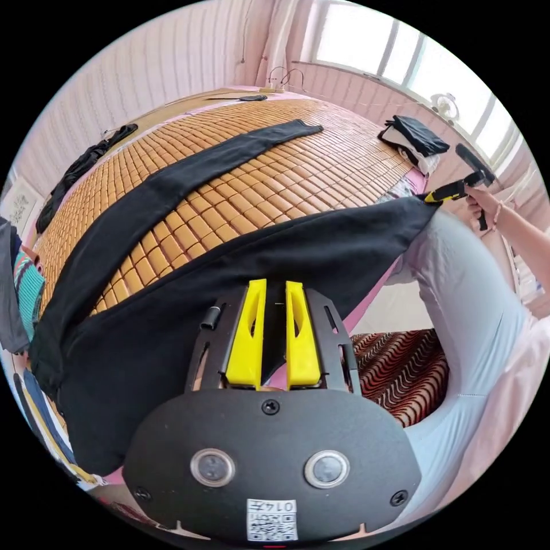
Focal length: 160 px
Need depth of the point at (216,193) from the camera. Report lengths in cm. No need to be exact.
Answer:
approx. 25 cm
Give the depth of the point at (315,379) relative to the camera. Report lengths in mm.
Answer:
approx. 67 mm
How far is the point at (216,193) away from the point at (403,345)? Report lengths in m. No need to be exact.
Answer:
approx. 0.58 m
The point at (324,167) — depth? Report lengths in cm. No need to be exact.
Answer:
approx. 31 cm
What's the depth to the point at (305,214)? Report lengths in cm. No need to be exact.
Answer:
approx. 25 cm
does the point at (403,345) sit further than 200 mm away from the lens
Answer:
yes
